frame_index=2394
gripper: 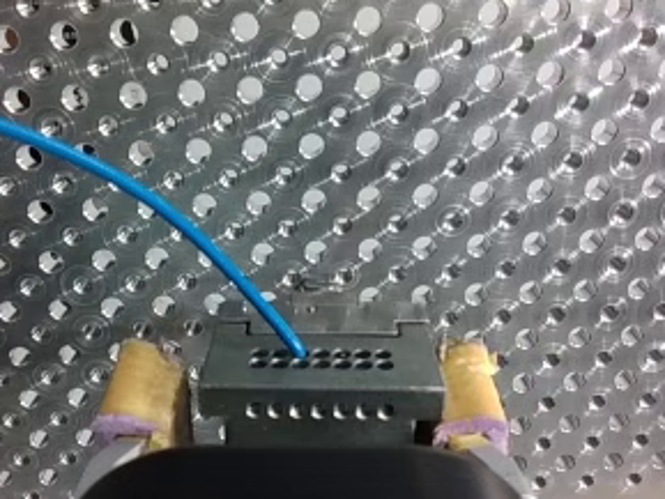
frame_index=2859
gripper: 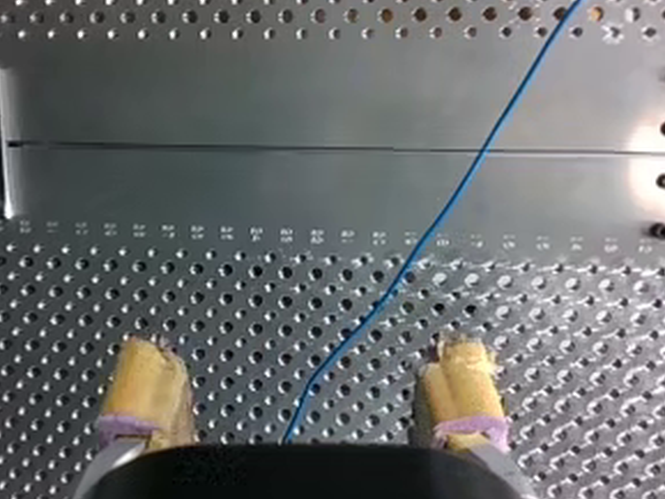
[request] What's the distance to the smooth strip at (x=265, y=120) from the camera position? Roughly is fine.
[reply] 44 centimeters
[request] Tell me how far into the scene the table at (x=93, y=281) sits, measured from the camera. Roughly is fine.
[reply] 46 centimeters
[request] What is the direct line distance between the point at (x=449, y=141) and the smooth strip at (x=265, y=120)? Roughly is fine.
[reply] 11 centimeters
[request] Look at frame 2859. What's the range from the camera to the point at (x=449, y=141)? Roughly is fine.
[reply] 43 centimeters
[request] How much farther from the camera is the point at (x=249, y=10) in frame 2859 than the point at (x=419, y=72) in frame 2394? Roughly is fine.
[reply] 19 centimeters
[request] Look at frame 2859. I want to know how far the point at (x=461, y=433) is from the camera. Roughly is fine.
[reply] 11 centimeters
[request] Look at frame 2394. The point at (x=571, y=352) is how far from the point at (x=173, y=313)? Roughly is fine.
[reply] 16 centimeters
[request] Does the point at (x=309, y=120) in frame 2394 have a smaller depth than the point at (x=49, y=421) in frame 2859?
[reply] yes
